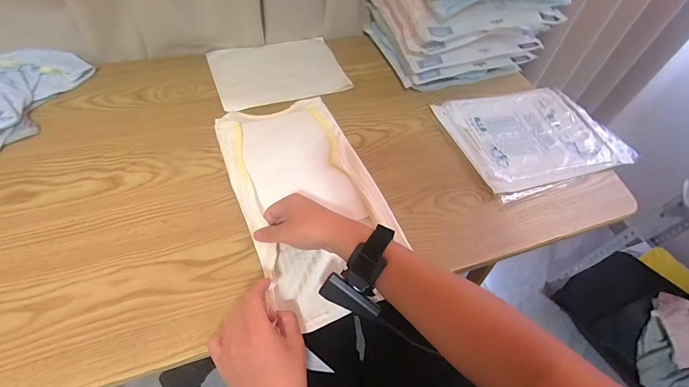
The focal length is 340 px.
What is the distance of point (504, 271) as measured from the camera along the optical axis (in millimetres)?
1259

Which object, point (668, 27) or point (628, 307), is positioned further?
point (628, 307)

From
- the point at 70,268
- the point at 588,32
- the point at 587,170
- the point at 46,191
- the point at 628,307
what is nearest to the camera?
the point at 70,268

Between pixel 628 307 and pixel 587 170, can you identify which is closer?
pixel 587 170

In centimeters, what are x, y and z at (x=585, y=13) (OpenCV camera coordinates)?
(58.4, -43.5, 82.5)

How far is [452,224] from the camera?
52.4cm

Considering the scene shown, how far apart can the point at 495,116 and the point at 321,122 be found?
336 mm

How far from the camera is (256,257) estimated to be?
17.75 inches

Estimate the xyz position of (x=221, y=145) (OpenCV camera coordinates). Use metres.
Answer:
(-0.202, -0.079, 0.560)

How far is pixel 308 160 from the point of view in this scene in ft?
1.822

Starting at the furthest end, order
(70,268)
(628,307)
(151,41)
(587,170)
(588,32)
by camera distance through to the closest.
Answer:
1. (628,307)
2. (588,32)
3. (151,41)
4. (587,170)
5. (70,268)

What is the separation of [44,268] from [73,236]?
0.156 feet

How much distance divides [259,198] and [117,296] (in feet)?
0.694

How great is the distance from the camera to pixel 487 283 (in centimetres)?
122.1

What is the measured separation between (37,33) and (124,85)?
0.564ft

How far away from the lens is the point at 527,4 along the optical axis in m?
0.572

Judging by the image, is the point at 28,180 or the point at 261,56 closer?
the point at 28,180

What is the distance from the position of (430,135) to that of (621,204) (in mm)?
326

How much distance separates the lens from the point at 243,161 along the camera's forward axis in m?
0.541

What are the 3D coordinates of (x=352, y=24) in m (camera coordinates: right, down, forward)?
(0.019, -0.394, 0.795)

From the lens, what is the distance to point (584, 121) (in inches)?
25.73

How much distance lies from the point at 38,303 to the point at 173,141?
0.284 meters

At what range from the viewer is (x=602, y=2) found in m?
0.782
